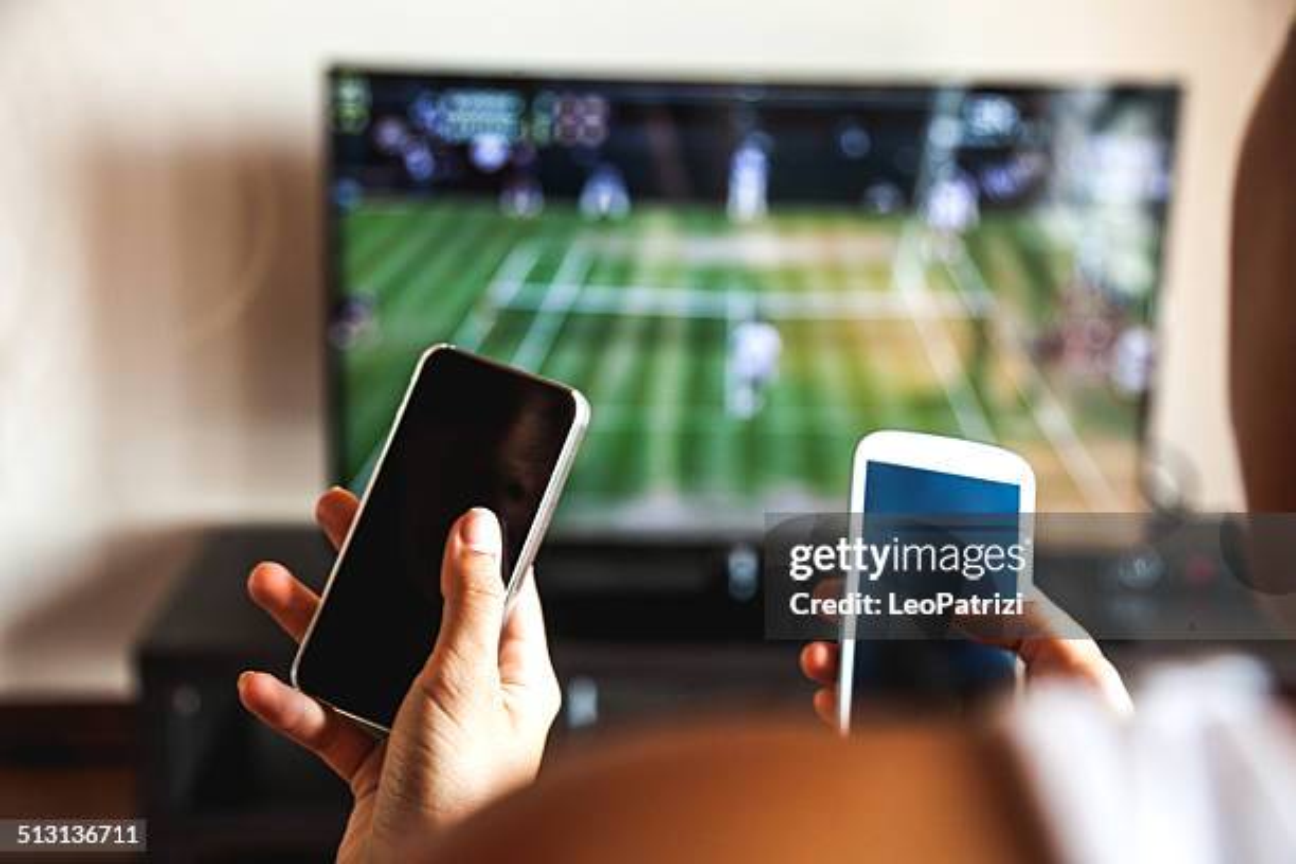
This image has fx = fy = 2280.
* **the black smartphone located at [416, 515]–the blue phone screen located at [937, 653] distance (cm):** 18.8
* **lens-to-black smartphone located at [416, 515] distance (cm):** 80.3
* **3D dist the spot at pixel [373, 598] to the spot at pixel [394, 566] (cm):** 1.6
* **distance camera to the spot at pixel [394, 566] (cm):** 80.4
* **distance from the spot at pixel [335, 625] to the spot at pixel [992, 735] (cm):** 29.6
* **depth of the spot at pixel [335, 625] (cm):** 81.7
